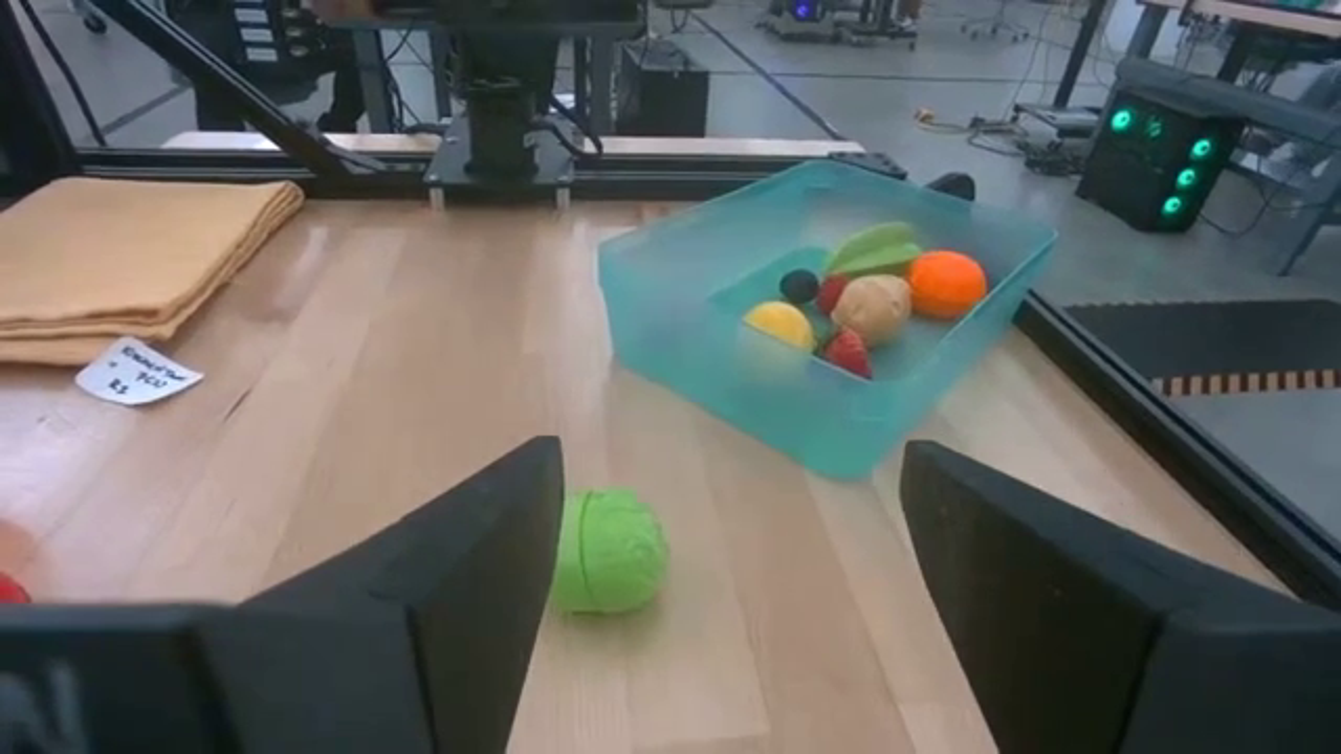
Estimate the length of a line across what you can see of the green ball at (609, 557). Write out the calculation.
Actual size ≈ 4.7 cm
Endpoints: (609, 489), (609, 614)
Apparent size = 614 - 489 = 125 px
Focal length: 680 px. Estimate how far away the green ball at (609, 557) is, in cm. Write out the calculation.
Depth = focal length · actual size / apparent size = 680 · 4.7 / 125 = 25.6 cm
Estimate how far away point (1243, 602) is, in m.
0.06
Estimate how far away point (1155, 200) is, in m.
2.66
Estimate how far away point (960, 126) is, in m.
3.67
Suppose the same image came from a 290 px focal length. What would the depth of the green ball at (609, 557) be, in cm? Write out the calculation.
Depth = focal length · actual size / apparent size = 290 · 4.7 / 125 = 10.9 cm
